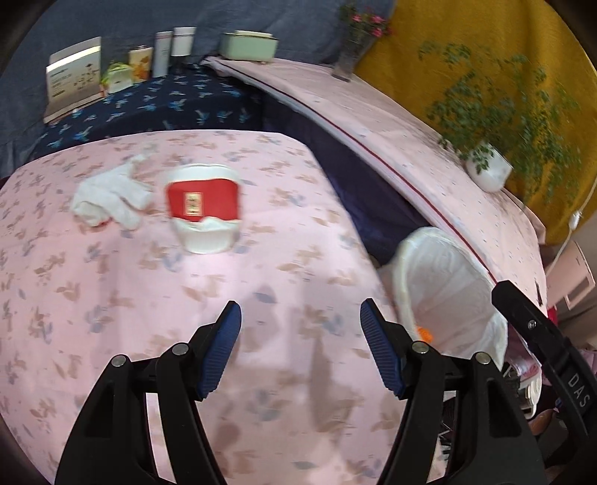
**Question:** I'd like the distance from the camera to pixel (450, 304). In centimetres, please.
**Answer:** 36.7 cm.

**Question:** which is deeper pixel (438, 302) or pixel (156, 197)
**Answer:** Pixel (438, 302).

**Question:** is the camera less than 10 cm away from the floral pink cloth at (261, 284)
**Answer:** Nope.

**Question:** Between the floral pink cloth at (261, 284) and pixel (288, 68), how far is it, in centimetres?
**Answer:** 87.3 cm.

**Question:** i need the depth for pixel (338, 204)
In centimetres, please.
**Answer:** 31.0 cm.

**Question:** depth of pixel (230, 343)
In centimetres, please.
**Answer:** 9.7 cm.

**Question:** Pixel (338, 204) to pixel (230, 343), how far, in centimetres?
**Answer:** 25.1 cm.

